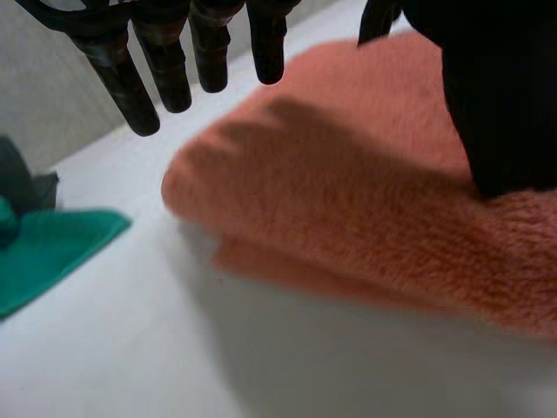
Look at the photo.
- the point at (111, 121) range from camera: 24.0 in
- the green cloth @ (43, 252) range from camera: 10.2 in
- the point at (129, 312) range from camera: 7.1 in
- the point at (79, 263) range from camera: 9.2 in
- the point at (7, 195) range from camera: 10.8 in
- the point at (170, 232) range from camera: 8.9 in
